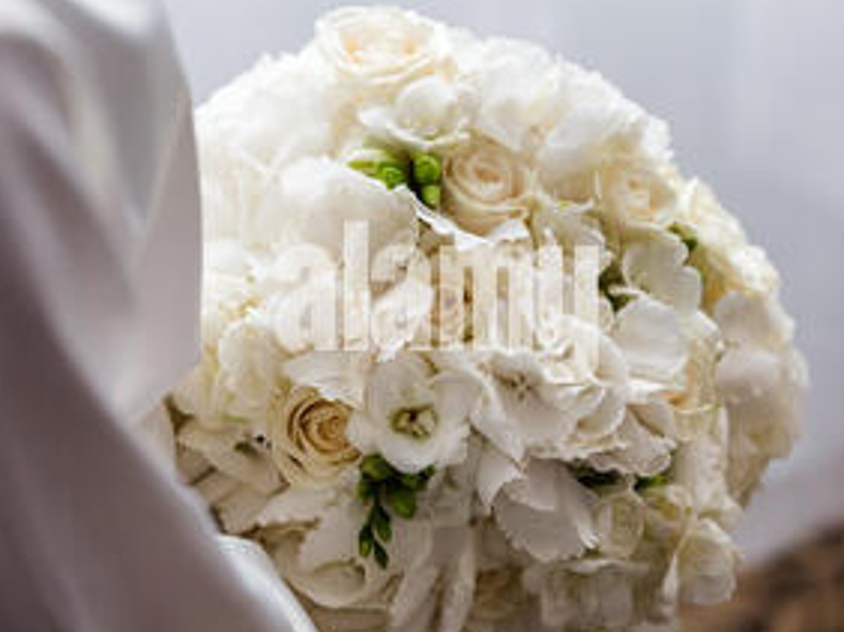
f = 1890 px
Judging from the image, how far is the cream colored flower located at 381,46 from the bridal bouquet located at 474,357?
Answer:
13.4 cm
Can you tell how far the point at 312,573 is from the camera?
Answer:
67.5 cm
Give the depth of the cream colored flower located at 381,46 relative to the camera.
Answer:
70.8 cm
How far is the bridal bouquet from where the picture was taken?
Answer:
65.1 cm
Work out how far the point at 243,262 is from the point at 312,573.
Answer:
11.6 cm
